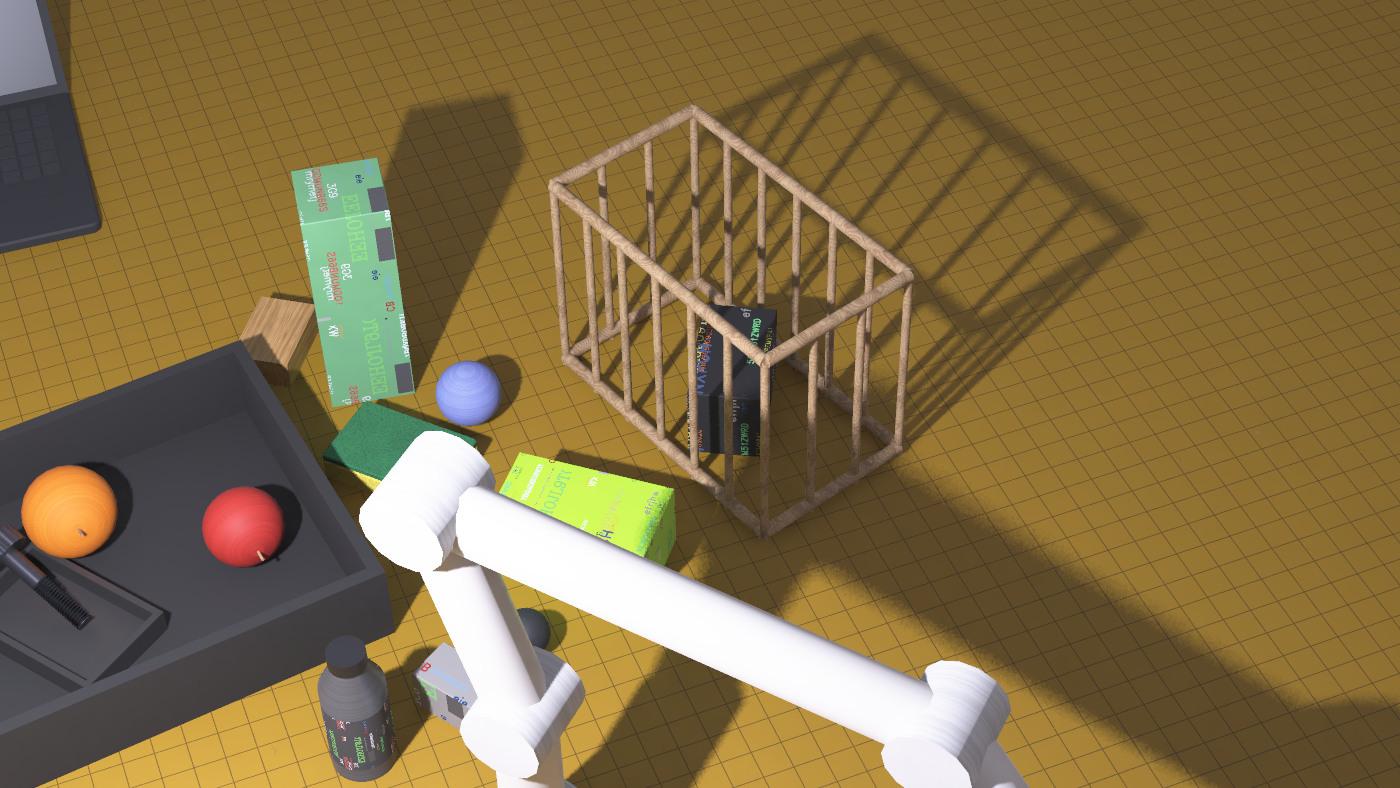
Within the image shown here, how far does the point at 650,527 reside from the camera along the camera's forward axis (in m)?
1.970

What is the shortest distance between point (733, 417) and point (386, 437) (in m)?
0.295

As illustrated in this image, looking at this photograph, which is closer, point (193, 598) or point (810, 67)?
point (193, 598)

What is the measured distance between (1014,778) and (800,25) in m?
1.132

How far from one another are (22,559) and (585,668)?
0.461 metres

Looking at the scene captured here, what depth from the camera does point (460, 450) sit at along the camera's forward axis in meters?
1.593

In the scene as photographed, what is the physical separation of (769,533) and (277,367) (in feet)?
1.530

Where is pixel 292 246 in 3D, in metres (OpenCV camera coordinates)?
(-0.381, -0.138, 2.303)

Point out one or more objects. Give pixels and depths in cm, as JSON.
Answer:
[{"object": "bottle", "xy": [356, 712], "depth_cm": 181.8}, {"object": "bolt", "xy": [38, 578], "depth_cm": 197.2}]

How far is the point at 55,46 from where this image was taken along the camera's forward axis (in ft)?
7.989

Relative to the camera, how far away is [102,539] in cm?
200.3

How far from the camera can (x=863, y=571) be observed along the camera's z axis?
79.46 inches

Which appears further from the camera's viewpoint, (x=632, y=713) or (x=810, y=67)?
(x=810, y=67)

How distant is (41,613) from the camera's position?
1992 millimetres

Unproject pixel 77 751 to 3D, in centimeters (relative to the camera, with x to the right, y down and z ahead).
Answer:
(-47.5, 27.3, 187.8)

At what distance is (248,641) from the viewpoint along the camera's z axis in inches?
74.68

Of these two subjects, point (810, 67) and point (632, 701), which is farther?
point (810, 67)

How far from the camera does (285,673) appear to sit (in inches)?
76.53
